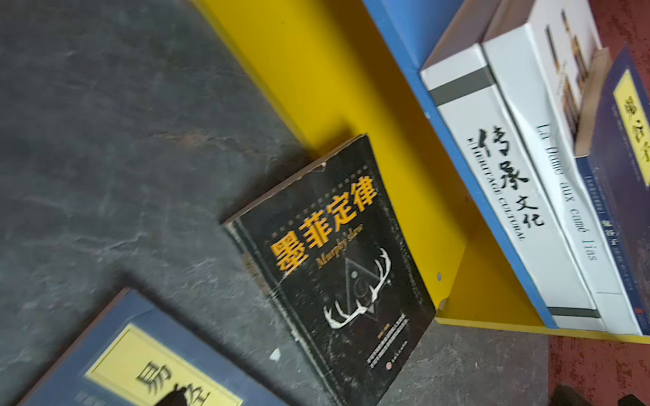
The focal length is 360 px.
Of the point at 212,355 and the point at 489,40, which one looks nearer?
the point at 489,40

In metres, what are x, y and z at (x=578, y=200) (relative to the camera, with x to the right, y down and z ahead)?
(0.170, -0.002, 0.224)

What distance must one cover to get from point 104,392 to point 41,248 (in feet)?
0.272

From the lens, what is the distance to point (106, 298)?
9.35 inches

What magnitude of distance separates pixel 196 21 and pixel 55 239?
6.87 inches

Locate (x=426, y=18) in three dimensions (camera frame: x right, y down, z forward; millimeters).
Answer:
(70, -117, 238)

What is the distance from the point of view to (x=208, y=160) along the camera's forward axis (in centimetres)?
28.6

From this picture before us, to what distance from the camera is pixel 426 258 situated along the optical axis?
16.76 inches

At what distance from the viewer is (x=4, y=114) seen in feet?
0.722

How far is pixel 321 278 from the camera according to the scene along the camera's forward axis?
1.035ft

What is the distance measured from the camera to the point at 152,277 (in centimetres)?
25.4

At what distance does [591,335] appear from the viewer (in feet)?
1.003

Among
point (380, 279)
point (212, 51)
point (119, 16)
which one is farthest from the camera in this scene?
point (380, 279)

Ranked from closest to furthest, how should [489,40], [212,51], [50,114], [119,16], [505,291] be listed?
[489,40]
[50,114]
[119,16]
[212,51]
[505,291]

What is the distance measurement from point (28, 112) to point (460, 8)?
0.290m

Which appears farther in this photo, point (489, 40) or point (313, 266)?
point (313, 266)

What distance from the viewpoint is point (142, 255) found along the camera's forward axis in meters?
0.252

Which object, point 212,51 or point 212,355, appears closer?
point 212,355

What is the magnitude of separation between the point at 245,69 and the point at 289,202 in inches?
4.44

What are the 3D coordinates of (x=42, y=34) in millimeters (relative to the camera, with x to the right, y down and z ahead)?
(-163, -93, 235)

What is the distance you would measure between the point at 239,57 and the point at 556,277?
1.032 ft

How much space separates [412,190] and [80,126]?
1.026 feet

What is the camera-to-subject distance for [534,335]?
0.618 meters
